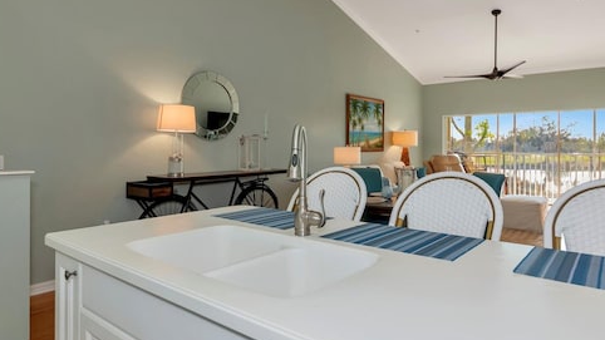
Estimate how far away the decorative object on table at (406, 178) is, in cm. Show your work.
Edges: (401, 167), (401, 192)
Real size: about 25.6 cm
Apparent size = 192 - 167 = 25 px
Focal length: about 410 px
Depth = focal length * real size / apparent size = 410 * 25.6 / 25 = 419.8 cm
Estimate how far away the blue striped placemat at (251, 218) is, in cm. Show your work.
Edges: (216, 214), (293, 226)
Real size: about 32.6 cm
Apparent size = sqrt((293 - 216)^2 + (226 - 214)^2) = 78 px
Depth = focal length * real size / apparent size = 410 * 32.6 / 78 = 171.4 cm
